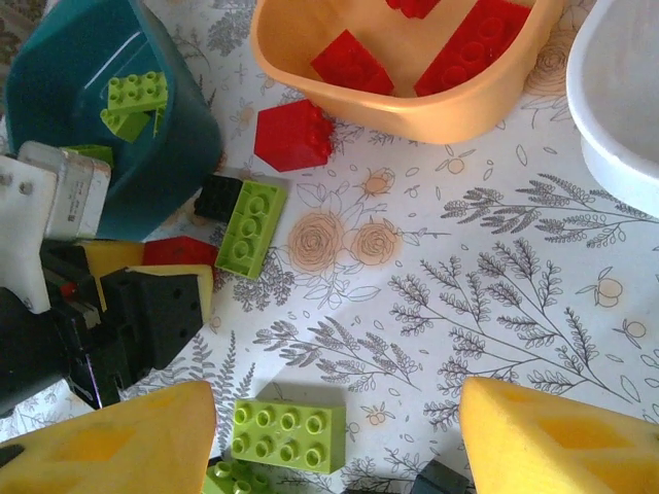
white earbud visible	N
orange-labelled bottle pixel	no orange-labelled bottle visible
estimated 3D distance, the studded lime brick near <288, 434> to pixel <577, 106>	0.20 metres
